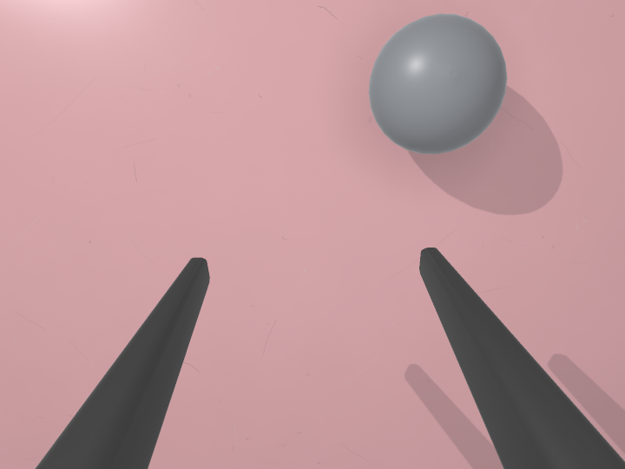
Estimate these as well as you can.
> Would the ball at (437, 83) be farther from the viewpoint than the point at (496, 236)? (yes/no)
no
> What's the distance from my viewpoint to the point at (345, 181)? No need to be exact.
about 25 centimeters
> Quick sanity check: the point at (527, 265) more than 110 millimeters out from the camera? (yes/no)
yes
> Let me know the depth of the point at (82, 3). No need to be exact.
about 24 centimeters
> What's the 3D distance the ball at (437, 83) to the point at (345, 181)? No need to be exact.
about 9 centimeters
